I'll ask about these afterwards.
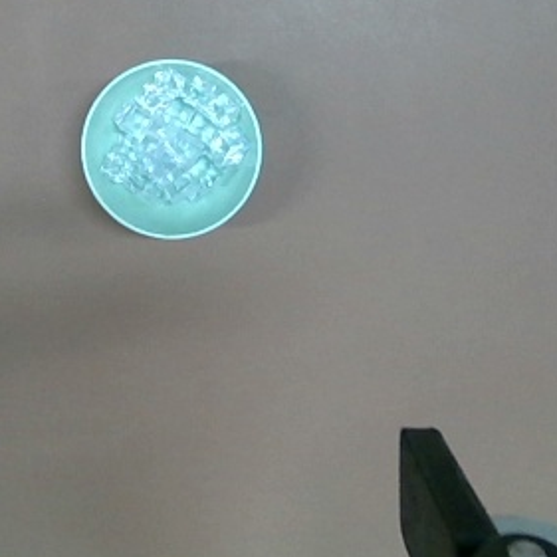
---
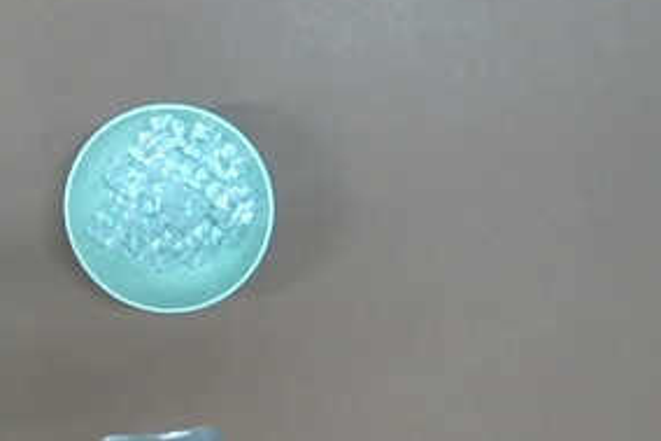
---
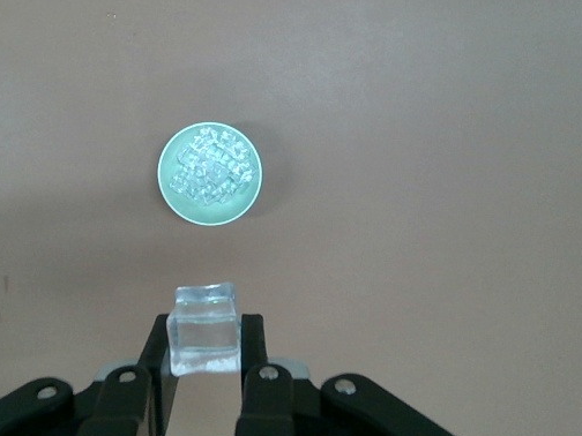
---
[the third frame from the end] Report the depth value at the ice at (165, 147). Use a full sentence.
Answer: In camera coordinates, the ice at (165, 147) has a depth of 59.3 centimetres.
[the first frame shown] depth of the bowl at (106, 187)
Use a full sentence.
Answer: From the lens, the bowl at (106, 187) is about 58.6 centimetres away.
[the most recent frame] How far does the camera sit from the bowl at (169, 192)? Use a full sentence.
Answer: From the lens, the bowl at (169, 192) is about 59.2 centimetres away.
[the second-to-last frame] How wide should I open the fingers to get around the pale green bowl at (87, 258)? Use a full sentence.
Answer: The physical width of the pale green bowl at (87, 258) comes out to 13.8 centimetres.
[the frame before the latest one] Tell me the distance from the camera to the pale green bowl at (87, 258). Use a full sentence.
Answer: In camera coordinates, the pale green bowl at (87, 258) has a depth of 58.9 centimetres.
